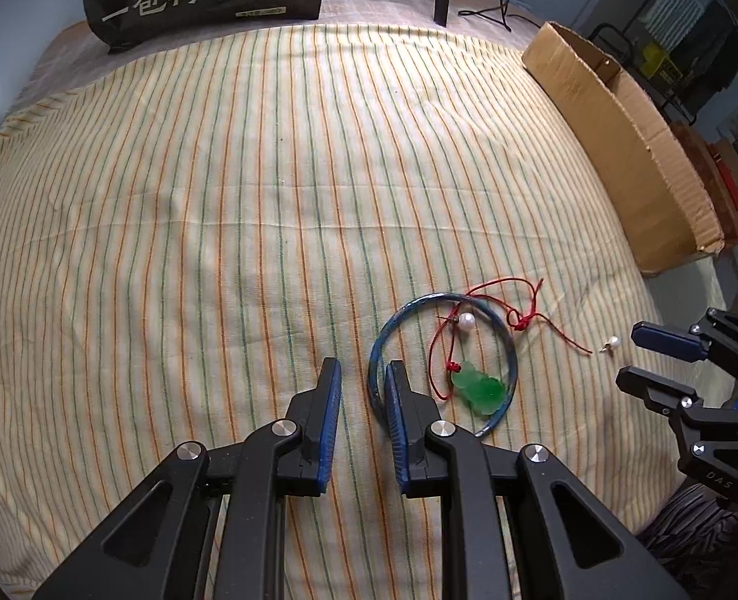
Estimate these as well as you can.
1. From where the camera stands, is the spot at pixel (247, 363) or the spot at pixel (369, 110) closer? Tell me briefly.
That's the spot at pixel (247, 363).
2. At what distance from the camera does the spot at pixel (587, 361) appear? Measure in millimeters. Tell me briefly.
144 mm, roughly.
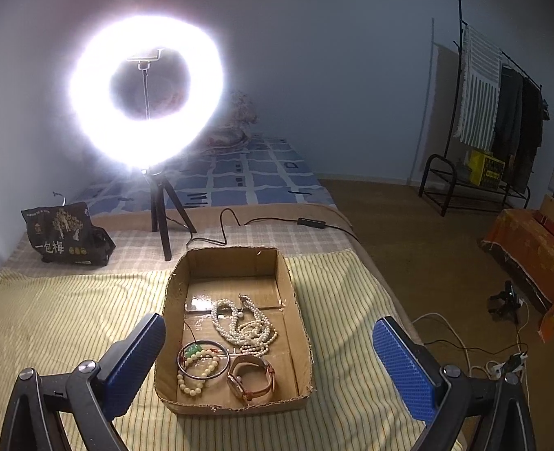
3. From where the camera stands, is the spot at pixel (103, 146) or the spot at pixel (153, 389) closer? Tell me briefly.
That's the spot at pixel (153, 389).
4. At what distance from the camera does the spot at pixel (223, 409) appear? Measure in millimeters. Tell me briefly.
192 mm, roughly.
